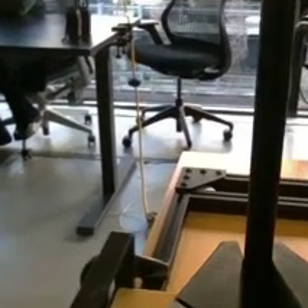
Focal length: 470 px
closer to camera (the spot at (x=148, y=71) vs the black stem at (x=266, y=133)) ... the black stem at (x=266, y=133)
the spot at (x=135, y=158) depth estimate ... 2.71 metres
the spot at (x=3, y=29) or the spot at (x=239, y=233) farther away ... the spot at (x=3, y=29)
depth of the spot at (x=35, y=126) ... 2.93 metres
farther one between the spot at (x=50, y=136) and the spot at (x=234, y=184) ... the spot at (x=50, y=136)
